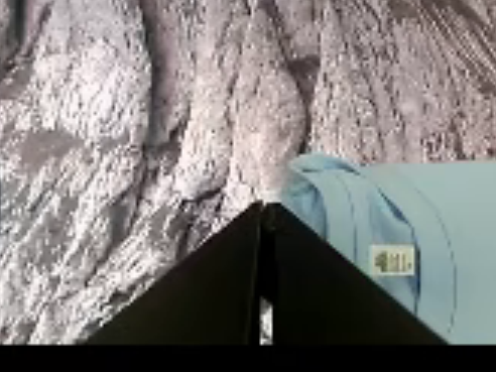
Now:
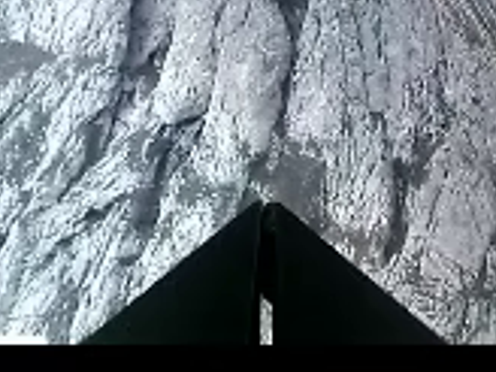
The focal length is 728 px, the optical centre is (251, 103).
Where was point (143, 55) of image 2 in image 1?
[166, 133]
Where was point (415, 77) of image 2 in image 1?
[432, 131]
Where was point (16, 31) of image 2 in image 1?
[47, 119]
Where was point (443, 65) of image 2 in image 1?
[459, 117]
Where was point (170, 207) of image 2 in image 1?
hidden
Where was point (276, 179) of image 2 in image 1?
hidden
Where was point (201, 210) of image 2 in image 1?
hidden
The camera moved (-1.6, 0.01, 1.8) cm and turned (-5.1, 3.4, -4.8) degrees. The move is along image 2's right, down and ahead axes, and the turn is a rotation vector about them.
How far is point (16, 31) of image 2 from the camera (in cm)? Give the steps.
In image 1: (47, 119)
Lens distortion: small
With the camera's turn undone = (47, 119) rotated by (5.1, -3.4, 4.8) degrees = (1, 35)
Disparity in x = 1 − 16 = -15 px
Pixels from centre = 1 − 251 = -250 px
Depth = (focal length × move right − pixels from centre × move ahead) / disparity = (728 × (-1.6) − (-250) × 1.8) / (-15) = (-1164.8 − (-450)) / (-15) = -714.8 / (-15) = 47.7 cm
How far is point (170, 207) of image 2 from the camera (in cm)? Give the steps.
In image 1: hidden, so can't triangulate
Estimated depth ≈ 49.2 cm
